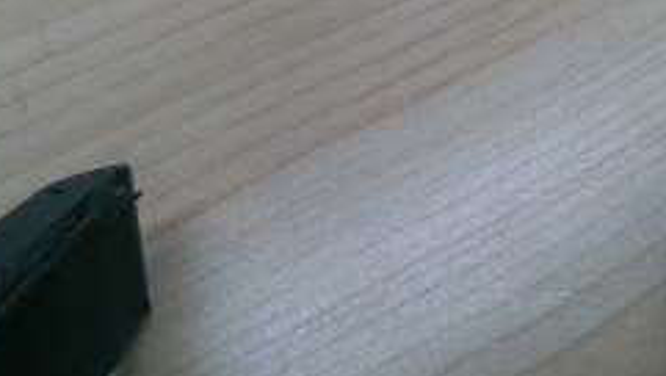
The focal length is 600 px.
<question>Which of the spot at pixel (333, 330) and the spot at pixel (20, 258) is the camera farther from?</question>
<answer>the spot at pixel (333, 330)</answer>
<question>distance from the spot at pixel (443, 172) to the spot at pixel (100, 67)?</question>
<answer>about 2.7 inches</answer>
<question>In this picture, how far from the camera is the spot at pixel (100, 67)?</question>
<answer>about 4.6 inches</answer>
